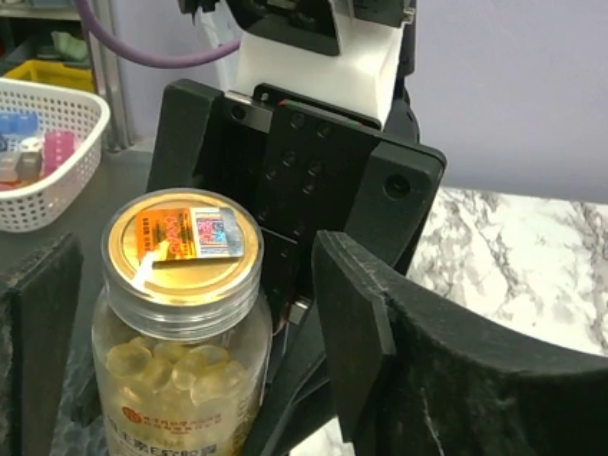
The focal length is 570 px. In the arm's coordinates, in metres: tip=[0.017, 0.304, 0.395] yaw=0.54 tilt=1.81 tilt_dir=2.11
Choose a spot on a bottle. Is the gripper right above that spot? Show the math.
Bottle: at (182, 356)
Spot straight below the gripper: (197, 241)
Offset right in the image ≈ -0.003 m
Offset up in the image ≈ -0.026 m
Image right, in the arm's axes = (cos(yaw), sin(yaw)) = (cos(0.54), sin(0.54)) = (0.858, 0.514)
Image up, in the arm's axes = (-sin(yaw), cos(yaw)) = (-0.514, 0.858)
Move = offset right · image right + offset up · image up = -0.003 · (0.858, 0.514) + (-0.026) · (-0.514, 0.858) = (0.011, -0.024) m
Goal = tip + move = (0.017, 0.304) + (0.011, -0.024) = (0.028, 0.280) m
Distance to move = √(0.011² + (-0.024)²) = 0.026 m
Lined up (within 0.02 m)? 0.026 ≥ 0.02, so no
